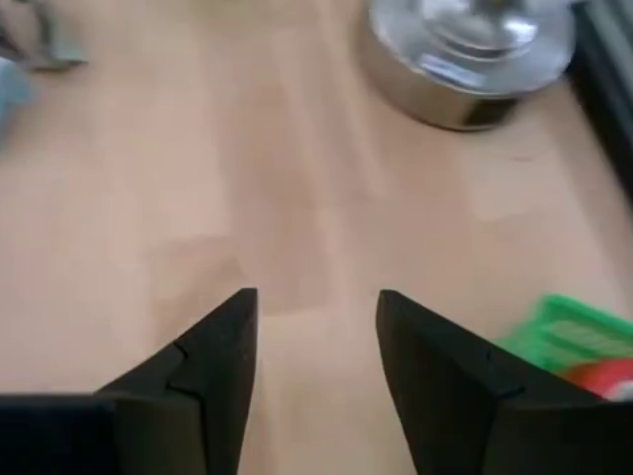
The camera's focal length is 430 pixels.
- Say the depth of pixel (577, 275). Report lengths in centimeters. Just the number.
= 25.5
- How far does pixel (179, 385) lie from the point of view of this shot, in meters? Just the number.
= 0.060
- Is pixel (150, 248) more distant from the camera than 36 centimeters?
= no
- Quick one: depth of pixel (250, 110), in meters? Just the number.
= 0.255
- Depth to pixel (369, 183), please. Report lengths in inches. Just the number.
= 9.9
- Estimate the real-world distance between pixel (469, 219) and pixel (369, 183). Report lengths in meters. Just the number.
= 0.061
